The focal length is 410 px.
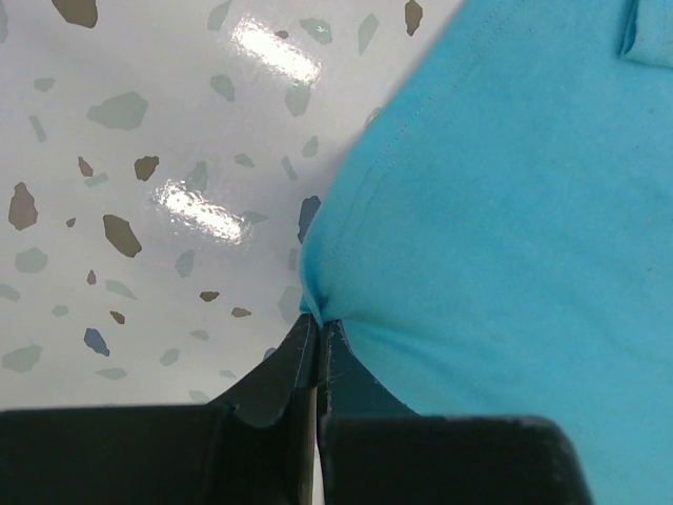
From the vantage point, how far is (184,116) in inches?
6.65

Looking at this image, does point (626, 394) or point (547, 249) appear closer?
point (547, 249)

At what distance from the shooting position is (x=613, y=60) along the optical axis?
0.555 feet

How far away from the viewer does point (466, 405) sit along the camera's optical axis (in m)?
0.215

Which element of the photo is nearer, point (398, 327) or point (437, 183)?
point (437, 183)

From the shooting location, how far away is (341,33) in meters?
0.163

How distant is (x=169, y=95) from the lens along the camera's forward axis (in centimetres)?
16.7

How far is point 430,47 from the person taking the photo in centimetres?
16.5

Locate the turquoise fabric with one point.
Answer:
(319, 307)

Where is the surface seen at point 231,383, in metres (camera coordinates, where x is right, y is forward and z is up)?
(-0.056, 0.205, -0.064)

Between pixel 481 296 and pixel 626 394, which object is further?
pixel 626 394

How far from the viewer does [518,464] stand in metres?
0.031

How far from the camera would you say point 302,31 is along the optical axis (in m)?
0.162

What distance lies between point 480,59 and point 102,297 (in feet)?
0.647

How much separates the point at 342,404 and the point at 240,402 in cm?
1.9

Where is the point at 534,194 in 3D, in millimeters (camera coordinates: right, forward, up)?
(86, 184, 28)

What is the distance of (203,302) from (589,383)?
204mm

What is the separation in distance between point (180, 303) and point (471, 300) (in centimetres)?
13.8
